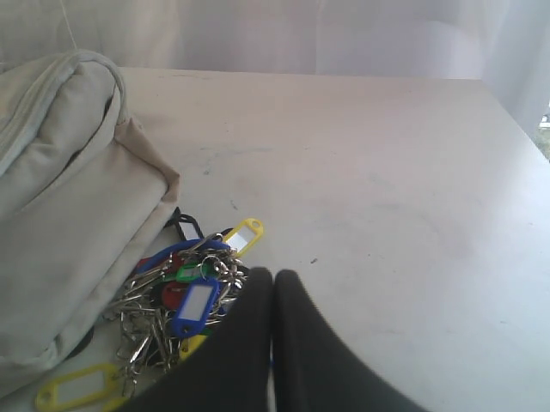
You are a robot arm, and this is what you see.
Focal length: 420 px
[request] Find the depth of the duffel bag located at (x=60, y=215). I need it in cm. A rough figure will do.
[reply] 33 cm
[request] How far does the camera sit from the key tags located at (x=188, y=296) (cm)? A rough figure will do.
[reply] 29 cm
[request] distance from camera to the spot at (x=39, y=361) (cm)? A rough figure will do.
[reply] 26 cm
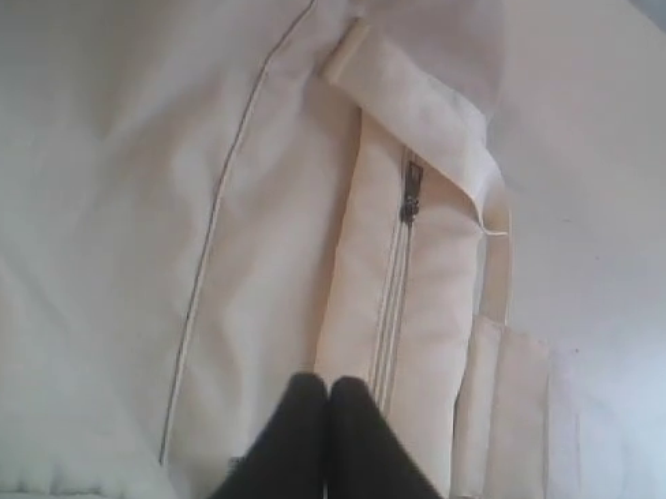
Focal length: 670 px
[request] Find the depth of the spot at (x=561, y=484). I need it in cm. A rough figure will do.
[reply] 42 cm
[request] How far does the camera sit from the spot at (x=339, y=6) (cm)? A rough figure will do.
[reply] 34 cm
[request] distance from camera to the side pocket zipper located at (x=392, y=289) (cm)? A rough figure will do.
[reply] 35 cm
